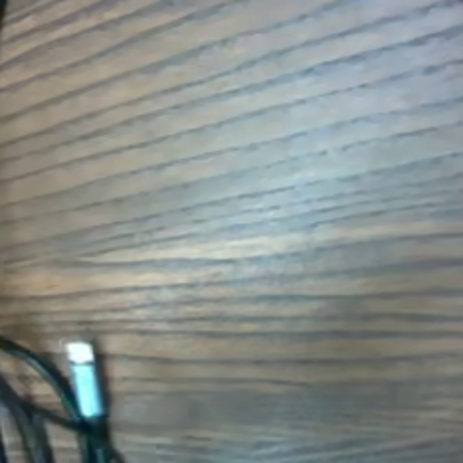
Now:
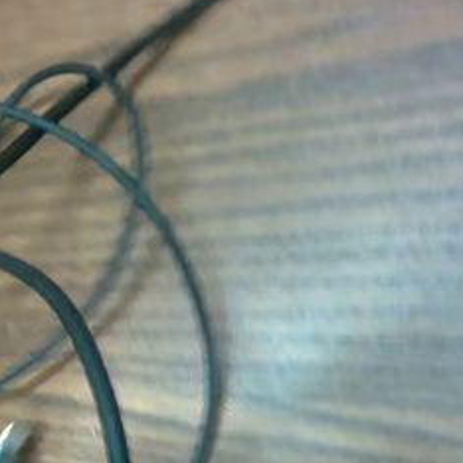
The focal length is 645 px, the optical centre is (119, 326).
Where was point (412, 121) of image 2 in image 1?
[137, 3]
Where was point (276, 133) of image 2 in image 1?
[36, 37]
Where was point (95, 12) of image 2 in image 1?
out of view
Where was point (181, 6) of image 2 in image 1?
out of view
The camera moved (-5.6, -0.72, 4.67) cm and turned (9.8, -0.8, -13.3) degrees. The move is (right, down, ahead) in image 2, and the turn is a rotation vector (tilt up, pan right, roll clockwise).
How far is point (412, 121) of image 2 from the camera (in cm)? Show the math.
In image 1: (137, 3)
Lens distortion: small
With the camera's turn undone = (137, 3) rotated by (-9.8, 0.8, 13.3) degrees = (201, 143)
Shift in x = 201 - 412 = -211 px
Pixels from centre = 201 - 119 = 82 px
Depth = (focal length * move right - pixels from centre * move ahead) / shift = (645 * (-5.6) - 82 * 4.67) / (-211) = (-3612 - 382.94) / (-211) = -3994.94 / (-211) = 18.9 cm
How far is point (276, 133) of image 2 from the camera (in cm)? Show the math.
In image 1: (36, 37)
Lens distortion: small
With the camera's turn undone = (36, 37) rotated by (-9.8, 0.8, 13.3) degrees = (102, 151)
Shift in x = 102 - 276 = -174 px
Pixels from centre = 102 - 119 = -17 px
Depth = (focal length * move right - pixels from centre * move ahead) / shift = (645 * (-5.6) - (-17) * 4.67) / (-174) = (-3612 - (-79.39)) / (-174) = -3532.61 / (-174) = 20.3 cm
